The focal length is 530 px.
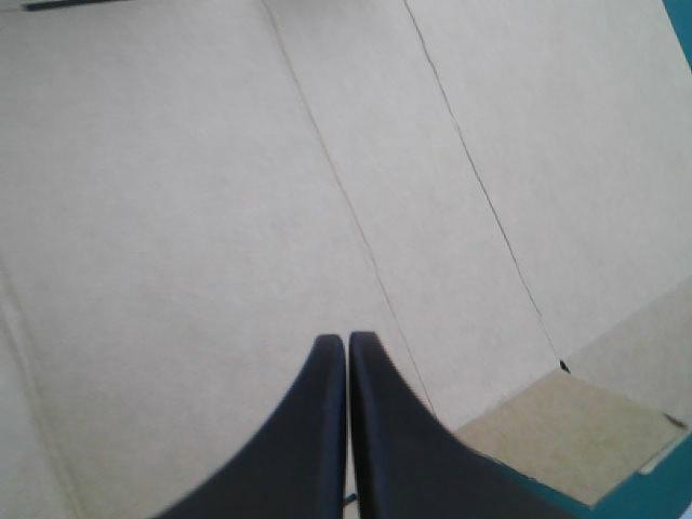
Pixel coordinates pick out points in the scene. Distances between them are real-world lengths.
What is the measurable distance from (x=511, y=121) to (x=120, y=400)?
1.011 ft

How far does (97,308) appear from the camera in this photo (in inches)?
9.69

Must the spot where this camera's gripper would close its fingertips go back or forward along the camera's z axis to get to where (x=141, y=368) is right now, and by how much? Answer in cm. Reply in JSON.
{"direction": "forward", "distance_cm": 12.8}

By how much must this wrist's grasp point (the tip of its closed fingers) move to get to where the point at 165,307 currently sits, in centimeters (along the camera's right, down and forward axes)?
(-8.6, 0.5, 13.9)

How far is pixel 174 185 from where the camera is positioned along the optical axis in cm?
27.3

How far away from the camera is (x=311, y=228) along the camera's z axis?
0.988ft

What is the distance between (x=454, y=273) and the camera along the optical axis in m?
0.34

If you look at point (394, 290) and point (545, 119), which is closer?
point (394, 290)

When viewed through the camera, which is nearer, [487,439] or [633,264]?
[487,439]

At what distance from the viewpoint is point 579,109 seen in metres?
0.42

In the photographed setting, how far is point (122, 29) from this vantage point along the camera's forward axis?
0.914ft

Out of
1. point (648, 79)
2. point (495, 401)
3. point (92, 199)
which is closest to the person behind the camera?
point (92, 199)

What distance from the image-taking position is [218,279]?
0.27 m

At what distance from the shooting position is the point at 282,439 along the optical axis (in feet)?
0.25

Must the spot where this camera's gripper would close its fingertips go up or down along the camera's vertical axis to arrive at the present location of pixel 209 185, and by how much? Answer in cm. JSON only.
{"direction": "up", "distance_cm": 5.6}

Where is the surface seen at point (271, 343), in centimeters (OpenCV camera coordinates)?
(-3.6, 5.7, 27.7)

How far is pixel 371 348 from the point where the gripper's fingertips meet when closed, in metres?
0.02

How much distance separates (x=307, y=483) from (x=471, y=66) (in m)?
0.36

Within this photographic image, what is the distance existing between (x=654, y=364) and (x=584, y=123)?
18.9 centimetres

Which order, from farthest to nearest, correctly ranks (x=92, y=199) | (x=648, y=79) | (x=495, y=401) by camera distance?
(x=648, y=79)
(x=495, y=401)
(x=92, y=199)

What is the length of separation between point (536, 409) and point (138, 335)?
228 millimetres

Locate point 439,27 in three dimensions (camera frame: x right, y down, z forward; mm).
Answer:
(68, -144, 376)

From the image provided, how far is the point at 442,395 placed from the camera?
1.032 ft

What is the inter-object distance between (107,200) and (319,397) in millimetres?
206

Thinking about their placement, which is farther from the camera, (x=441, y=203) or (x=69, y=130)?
(x=441, y=203)

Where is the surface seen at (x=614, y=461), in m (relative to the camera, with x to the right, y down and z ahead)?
(0.132, 0.111, 0.261)

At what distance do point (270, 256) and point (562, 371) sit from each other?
209 millimetres
